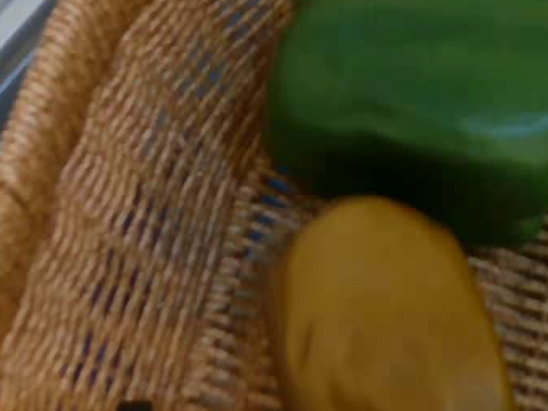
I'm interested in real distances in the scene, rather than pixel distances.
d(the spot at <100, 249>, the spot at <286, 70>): 70mm.
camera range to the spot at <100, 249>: 263mm.
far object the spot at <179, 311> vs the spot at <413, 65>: The spot at <179, 311>.
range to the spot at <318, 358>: 215mm.
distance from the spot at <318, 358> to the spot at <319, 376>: 4mm.
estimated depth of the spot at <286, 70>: 244mm.
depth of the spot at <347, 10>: 246mm.
